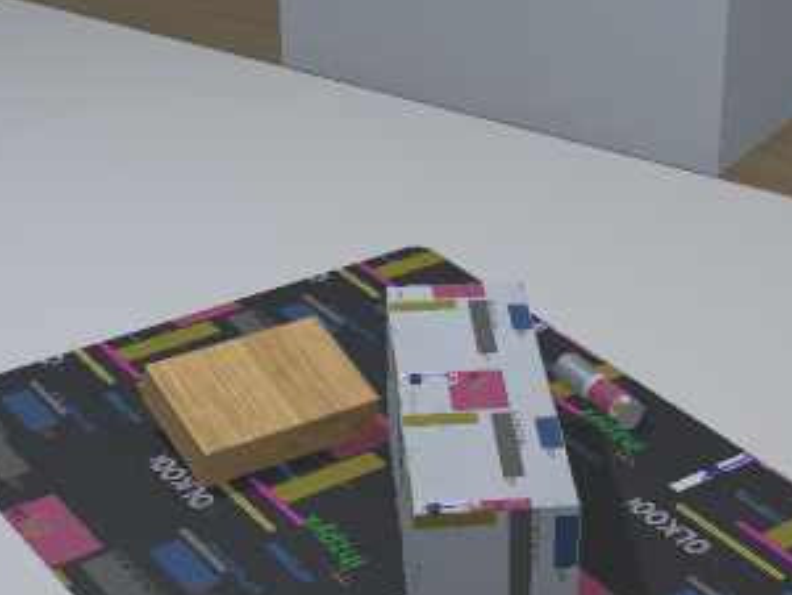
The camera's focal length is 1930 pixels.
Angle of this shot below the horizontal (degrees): 28
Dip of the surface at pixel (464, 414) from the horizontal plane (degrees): 0
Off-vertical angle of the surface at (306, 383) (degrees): 75
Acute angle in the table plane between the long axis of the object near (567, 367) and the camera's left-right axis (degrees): 61
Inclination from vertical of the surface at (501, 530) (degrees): 0
